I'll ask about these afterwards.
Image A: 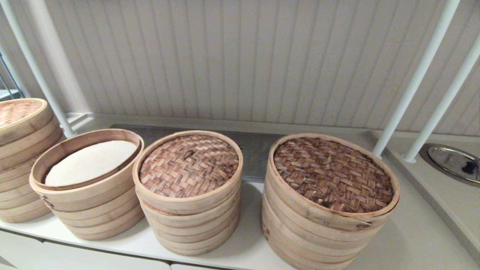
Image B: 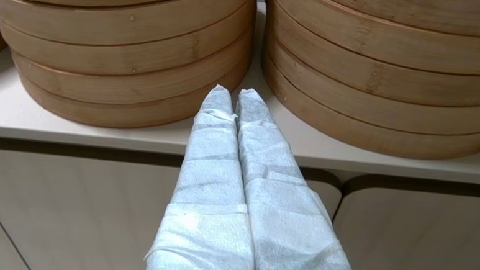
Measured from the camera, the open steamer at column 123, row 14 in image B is 30.5 cm away.
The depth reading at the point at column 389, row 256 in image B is 50.4 cm.
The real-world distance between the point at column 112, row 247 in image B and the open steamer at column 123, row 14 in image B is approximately 36.3 cm.
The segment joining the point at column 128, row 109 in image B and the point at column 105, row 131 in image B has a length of 3.8 cm.
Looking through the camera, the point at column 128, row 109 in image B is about 37.5 cm away.
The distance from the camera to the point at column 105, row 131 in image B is 39.0 cm.
